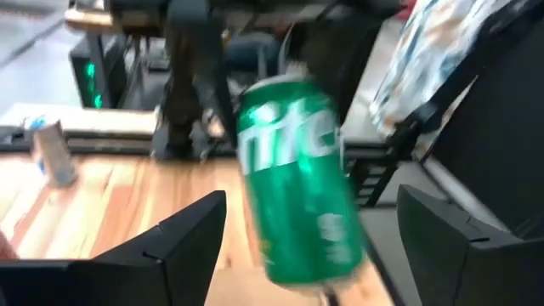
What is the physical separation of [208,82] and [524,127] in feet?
7.385

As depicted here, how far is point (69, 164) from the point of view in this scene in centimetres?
52.3

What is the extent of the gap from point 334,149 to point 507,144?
2.255 meters

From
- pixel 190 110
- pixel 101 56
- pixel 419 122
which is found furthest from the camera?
pixel 101 56

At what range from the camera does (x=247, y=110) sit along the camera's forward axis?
173mm

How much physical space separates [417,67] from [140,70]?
2.444 m

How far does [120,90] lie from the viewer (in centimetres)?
209.7

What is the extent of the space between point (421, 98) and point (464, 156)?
57.6 cm

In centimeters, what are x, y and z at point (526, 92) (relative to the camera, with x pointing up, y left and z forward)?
(39.6, -159.1, 171.4)

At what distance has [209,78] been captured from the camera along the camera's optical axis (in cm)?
16.5

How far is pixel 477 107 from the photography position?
2.048 metres

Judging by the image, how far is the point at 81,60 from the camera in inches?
70.40

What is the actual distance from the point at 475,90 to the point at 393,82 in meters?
0.803

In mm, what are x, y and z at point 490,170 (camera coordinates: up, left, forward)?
(-108, -1542, 1934)

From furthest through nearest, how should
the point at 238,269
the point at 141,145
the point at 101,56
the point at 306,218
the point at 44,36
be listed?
the point at 44,36
the point at 101,56
the point at 141,145
the point at 238,269
the point at 306,218

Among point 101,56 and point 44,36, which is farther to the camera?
point 44,36

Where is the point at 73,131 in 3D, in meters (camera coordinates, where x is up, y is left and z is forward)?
(0.055, 0.463, 0.630)

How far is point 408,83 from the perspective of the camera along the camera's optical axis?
97.63 inches

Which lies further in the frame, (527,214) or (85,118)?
(527,214)

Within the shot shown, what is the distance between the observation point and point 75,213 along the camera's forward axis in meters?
0.484

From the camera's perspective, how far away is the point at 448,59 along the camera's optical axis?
2043 millimetres

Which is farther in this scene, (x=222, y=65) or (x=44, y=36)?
(x=44, y=36)

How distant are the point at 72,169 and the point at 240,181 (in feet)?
1.095
